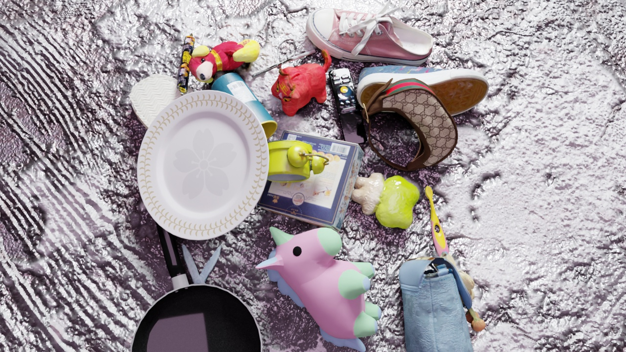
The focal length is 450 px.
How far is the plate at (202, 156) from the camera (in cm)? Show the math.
Edges: (202, 90), (202, 239)
Real size ≈ 24.1 cm
Size in the image = 239 - 90 = 149 px
Depth = focal length * real size / size in the image = 450 * 24.1 / 149 = 72.8 cm
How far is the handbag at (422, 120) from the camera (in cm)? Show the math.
Edges: (366, 130), (457, 130)
Real size ≈ 15.5 cm
Size in the image = 457 - 366 = 91 px
Depth = focal length * real size / size in the image = 450 * 15.5 / 91 = 76.6 cm
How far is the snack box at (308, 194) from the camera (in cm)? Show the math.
Edges: (324, 137), (298, 220)
Real size ≈ 14.7 cm
Size in the image = sqrt((324 - 298)^2 + (220 - 137)^2) = 87 px
Depth = focal length * real size / size in the image = 450 * 14.7 / 87 = 76.0 cm
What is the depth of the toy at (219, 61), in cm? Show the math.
Edges: (190, 73), (256, 40)
Real size ≈ 13.1 cm
Size in the image = sqrt((256 - 190)^2 + (73 - 40)^2) = 74 px
Depth = focal length * real size / size in the image = 450 * 13.1 / 74 = 79.7 cm
